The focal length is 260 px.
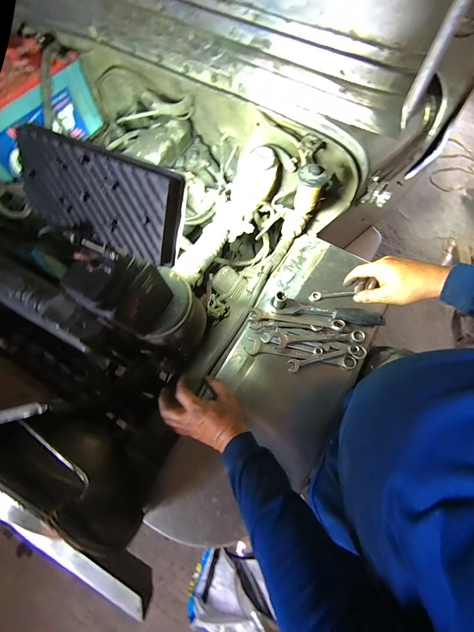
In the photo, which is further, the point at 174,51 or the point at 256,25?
the point at 174,51

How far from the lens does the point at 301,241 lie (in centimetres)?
64.0

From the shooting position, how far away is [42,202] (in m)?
0.319

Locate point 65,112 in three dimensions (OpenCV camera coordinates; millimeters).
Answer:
(-487, -578, 735)

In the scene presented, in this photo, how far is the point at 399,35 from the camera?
417mm

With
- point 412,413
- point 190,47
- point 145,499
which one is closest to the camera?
point 412,413

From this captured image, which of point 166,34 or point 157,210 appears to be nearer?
point 157,210

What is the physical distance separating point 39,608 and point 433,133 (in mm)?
2022

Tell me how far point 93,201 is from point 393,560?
0.471 metres

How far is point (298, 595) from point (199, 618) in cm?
114.3

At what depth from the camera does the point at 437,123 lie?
63.2cm

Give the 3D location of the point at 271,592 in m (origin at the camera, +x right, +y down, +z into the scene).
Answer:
(0.038, 0.305, 0.285)

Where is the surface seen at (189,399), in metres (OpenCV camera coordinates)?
(-0.079, 0.137, 0.423)

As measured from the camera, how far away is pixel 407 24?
40.6 centimetres

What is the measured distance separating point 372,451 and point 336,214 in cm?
56.1

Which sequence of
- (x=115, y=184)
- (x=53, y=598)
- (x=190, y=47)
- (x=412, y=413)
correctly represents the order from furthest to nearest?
1. (x=53, y=598)
2. (x=190, y=47)
3. (x=115, y=184)
4. (x=412, y=413)

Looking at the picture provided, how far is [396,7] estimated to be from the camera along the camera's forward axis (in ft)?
1.342

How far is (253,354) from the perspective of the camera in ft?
1.784

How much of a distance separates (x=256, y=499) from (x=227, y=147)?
0.881 m

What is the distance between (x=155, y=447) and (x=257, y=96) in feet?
2.531

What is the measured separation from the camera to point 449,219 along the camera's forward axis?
1631 millimetres

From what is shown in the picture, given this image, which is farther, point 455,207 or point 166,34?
point 455,207

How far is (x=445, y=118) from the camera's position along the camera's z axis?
0.620m
